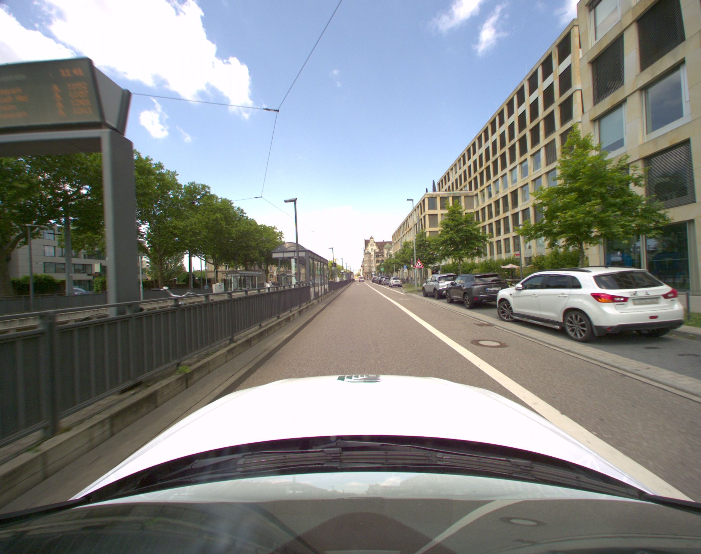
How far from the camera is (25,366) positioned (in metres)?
1.92

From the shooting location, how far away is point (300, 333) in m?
7.24

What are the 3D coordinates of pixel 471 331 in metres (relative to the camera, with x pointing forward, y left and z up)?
(7.21, -3.18, -1.53)

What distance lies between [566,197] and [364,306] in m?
9.66

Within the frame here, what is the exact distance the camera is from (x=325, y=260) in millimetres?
19302

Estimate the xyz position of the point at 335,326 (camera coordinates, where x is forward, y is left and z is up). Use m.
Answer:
(8.23, 0.62, -1.57)

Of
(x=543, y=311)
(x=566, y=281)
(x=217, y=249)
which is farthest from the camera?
(x=217, y=249)

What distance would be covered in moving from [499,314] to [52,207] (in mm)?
32132

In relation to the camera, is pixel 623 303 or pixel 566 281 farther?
pixel 566 281

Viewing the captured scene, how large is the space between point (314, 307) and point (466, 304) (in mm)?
7044

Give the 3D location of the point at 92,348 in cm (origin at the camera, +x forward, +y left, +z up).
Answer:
(237, 237, -65)

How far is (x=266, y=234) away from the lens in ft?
206

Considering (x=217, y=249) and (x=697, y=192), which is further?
(x=217, y=249)

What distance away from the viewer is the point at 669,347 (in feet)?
16.3

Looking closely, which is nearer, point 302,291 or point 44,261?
point 302,291

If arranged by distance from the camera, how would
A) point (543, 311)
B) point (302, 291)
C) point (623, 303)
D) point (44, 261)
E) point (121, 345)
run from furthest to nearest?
1. point (44, 261)
2. point (302, 291)
3. point (543, 311)
4. point (623, 303)
5. point (121, 345)

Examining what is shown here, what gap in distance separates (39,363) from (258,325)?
14.0 feet

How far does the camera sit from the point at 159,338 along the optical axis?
125 inches

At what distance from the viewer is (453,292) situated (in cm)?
1377

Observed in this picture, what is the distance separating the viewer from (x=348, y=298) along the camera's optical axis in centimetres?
1962

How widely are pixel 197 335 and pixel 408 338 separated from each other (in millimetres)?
4547

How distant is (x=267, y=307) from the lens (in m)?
6.85

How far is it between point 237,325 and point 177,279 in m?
60.0
